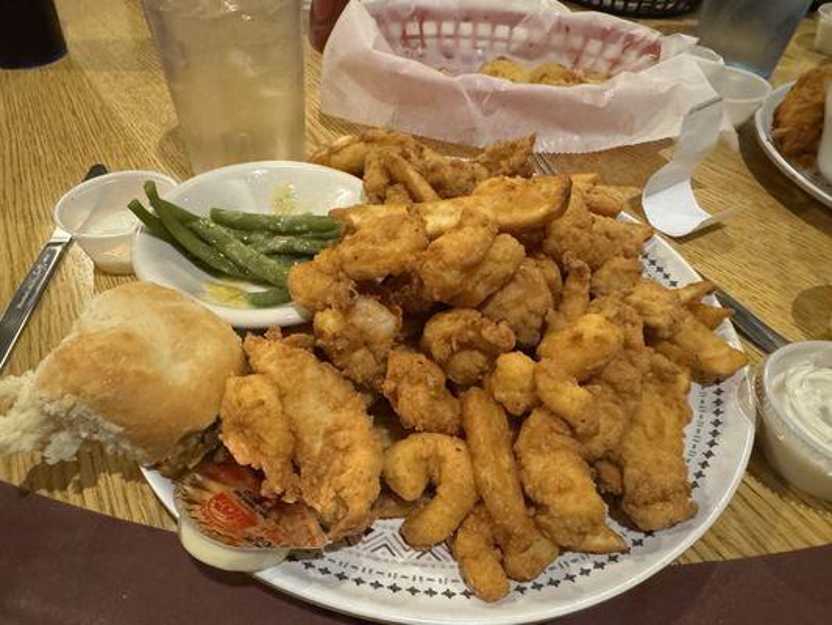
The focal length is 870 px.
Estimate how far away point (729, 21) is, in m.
0.675
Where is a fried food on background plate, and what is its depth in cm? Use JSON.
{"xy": [323, 432], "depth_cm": 33.3}
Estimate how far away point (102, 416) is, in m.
0.314
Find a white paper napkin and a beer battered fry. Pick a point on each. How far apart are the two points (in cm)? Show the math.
White paper napkin: at (678, 175), depth ≈ 52.7 cm
Beer battered fry: at (503, 486), depth ≈ 32.8 cm
Offset across the image ≈ 19.5 cm
Depth offset = 52.7 − 32.8 = 19.9 cm
Distance = √(offset across the image² + depth offset²) = √(19.5² + 19.9²) = 27.9 cm
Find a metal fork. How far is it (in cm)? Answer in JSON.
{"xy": [739, 317], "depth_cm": 44.3}
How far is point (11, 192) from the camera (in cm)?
49.6
